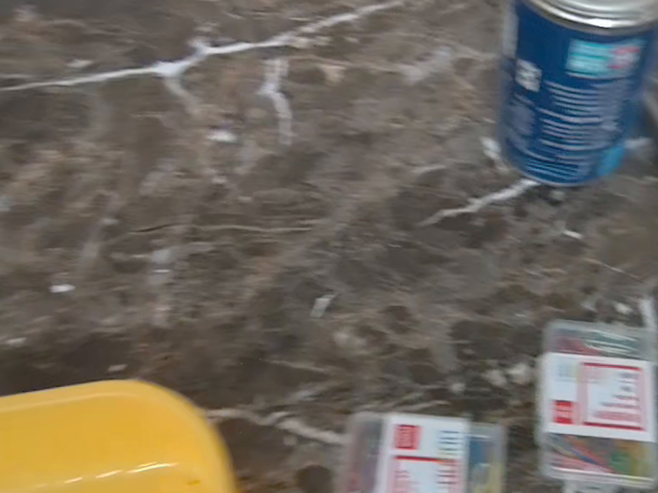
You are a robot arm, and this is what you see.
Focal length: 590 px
range to point x=84, y=40	44.6 centimeters
point x=341, y=476 distance from viewpoint	25.5 centimeters
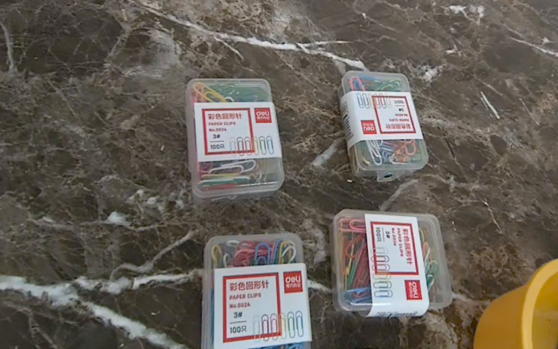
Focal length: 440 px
range to point x=398, y=180	30.7 centimeters
point x=500, y=136 distance from viewpoint	34.3 centimeters
